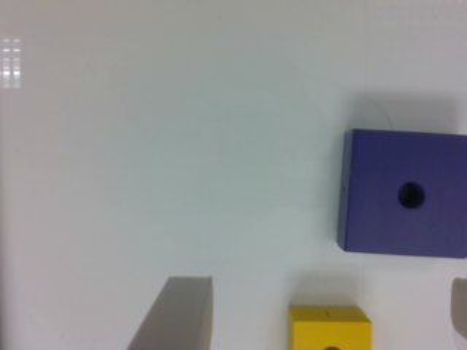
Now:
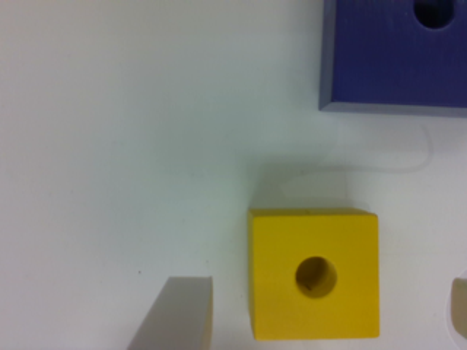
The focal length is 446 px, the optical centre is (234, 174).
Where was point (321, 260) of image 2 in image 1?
[336, 347]
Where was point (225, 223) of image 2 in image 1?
[275, 312]
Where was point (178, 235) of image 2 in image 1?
[245, 319]
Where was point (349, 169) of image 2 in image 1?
[357, 281]
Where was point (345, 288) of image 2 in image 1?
out of view
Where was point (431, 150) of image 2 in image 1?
[411, 270]
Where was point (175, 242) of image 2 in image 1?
[243, 323]
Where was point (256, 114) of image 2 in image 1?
[296, 243]
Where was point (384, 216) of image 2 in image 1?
[379, 312]
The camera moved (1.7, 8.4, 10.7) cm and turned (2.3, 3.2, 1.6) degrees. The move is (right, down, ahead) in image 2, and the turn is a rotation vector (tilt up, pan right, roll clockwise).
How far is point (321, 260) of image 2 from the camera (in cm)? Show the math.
In image 1: (336, 347)
Lens distortion: small
Corrected for the turn = (336, 347) rotated by (-2.3, -3.2, -1.6) degrees = (317, 363)
Shift in y = 363 - 260 = 103 px
Pixels from centre = 363 - 174 = 189 px
Depth = (focal length * move down - pixels from centre * move ahead) / shift = (446 * 8.4 - 189 * 10.7) / 103 = (3746.4 - 2022.3) / 103 = 1724.1 / 103 = 16.7 cm
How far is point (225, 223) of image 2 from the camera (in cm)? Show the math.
In image 1: (275, 312)
Lens distortion: small
Corrected for the turn = (275, 312) rotated by (-2.3, -3.2, -1.6) degrees = (254, 330)
Shift in y = 330 - 223 = 107 px
Pixels from centre = 330 - 174 = 156 px
Depth = (focal length * move down - pixels from centre * move ahead) / shift = (446 * 8.4 - 156 * 10.7) / 107 = (3746.4 - 1669.2) / 107 = 2077.2 / 107 = 19.4 cm
